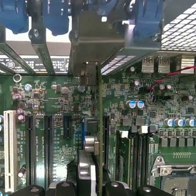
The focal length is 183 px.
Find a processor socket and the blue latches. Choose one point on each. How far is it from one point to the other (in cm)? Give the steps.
Processor socket: pixel (178, 178), depth ≈ 21.4 cm
Blue latches: pixel (54, 13), depth ≈ 8.0 cm
Offset across the image ≈ 17.9 cm
Depth offset = 21.4 − 8.0 = 13.4 cm
Distance = √(offset across the image² + depth offset²) = √(17.9² + 13.4²) = 22.4 cm
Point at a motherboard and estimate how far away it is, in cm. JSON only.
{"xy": [68, 99], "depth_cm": 20.2}
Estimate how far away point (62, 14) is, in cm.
8.1
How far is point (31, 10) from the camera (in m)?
0.083
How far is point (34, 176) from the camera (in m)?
0.203
